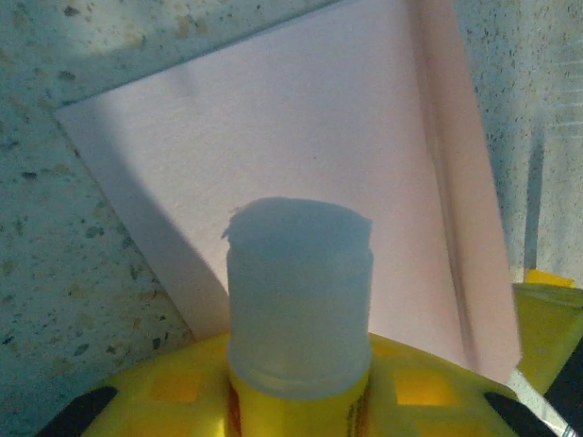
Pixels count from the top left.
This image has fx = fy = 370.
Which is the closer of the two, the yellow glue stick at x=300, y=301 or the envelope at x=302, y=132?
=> the yellow glue stick
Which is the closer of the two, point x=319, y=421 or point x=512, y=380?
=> point x=319, y=421
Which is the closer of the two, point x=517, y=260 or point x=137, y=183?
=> point x=137, y=183
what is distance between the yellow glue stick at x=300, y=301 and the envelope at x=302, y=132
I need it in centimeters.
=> 5.5 cm
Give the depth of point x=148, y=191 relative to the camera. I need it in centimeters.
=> 7.4 cm
